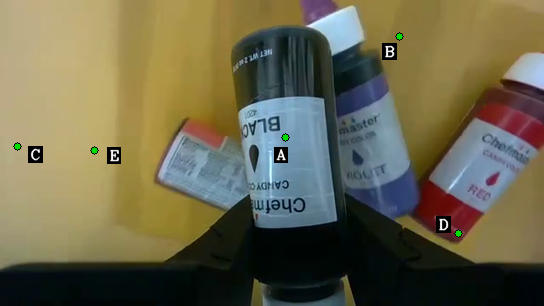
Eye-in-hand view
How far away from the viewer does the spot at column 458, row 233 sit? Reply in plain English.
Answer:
The camera is separated from the spot at column 458, row 233 by 13.3 cm.
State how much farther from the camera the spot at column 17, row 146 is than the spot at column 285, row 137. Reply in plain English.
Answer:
In this image, the spot at column 17, row 146 is behind the spot at column 285, row 137 by roughly 6.4 cm.
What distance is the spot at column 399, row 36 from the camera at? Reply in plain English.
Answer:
The estimated depth of the spot at column 399, row 36 from the camera is 13.5 cm.
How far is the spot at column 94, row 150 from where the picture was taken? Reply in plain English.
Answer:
The z-distance from the camera to the spot at column 94, row 150 is 14.5 cm.
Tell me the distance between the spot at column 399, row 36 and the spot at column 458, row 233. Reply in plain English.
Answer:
The spot at column 458, row 233 lies at a distance from the spot at column 399, row 36 of about 10.1 cm.
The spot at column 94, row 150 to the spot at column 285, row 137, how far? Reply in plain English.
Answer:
The 3D distance between the spot at column 94, row 150 and the spot at column 285, row 137 comes to 12.0 cm.
